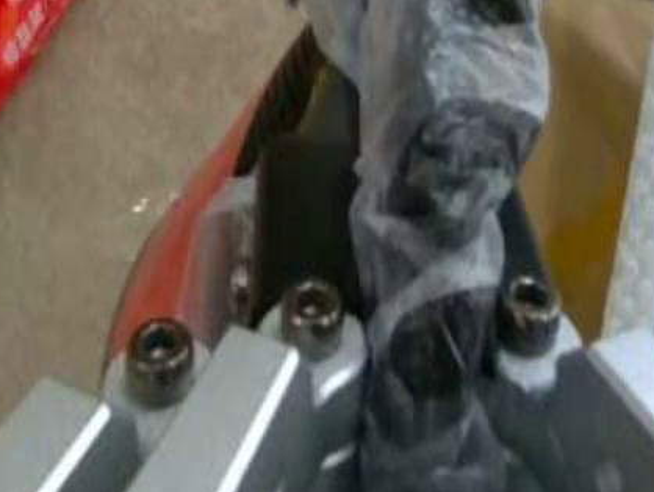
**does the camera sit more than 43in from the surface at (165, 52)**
no

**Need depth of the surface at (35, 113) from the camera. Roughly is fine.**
Approximately 52cm.

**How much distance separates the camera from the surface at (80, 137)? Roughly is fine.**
The camera is 53cm from the surface at (80, 137).

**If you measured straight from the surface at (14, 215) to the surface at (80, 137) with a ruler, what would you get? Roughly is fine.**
~6cm

